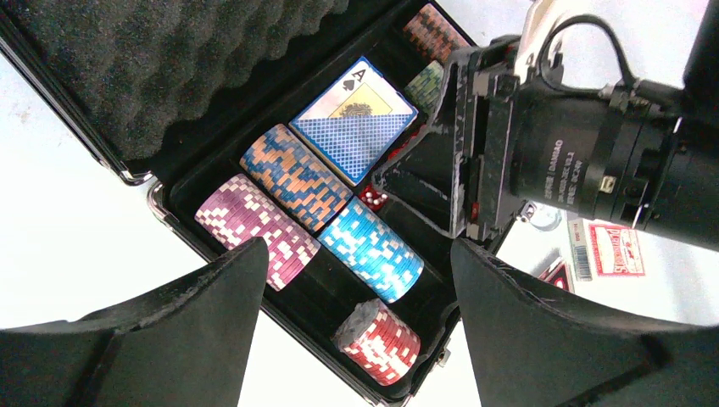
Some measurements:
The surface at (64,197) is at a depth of 21.5cm.
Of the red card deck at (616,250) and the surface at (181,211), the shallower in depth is the surface at (181,211).
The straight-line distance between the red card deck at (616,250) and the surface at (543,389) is 38.3cm.
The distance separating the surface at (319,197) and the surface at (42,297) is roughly 16.4cm.
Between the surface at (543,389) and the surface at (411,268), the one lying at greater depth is the surface at (411,268).
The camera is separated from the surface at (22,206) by 20.7cm.
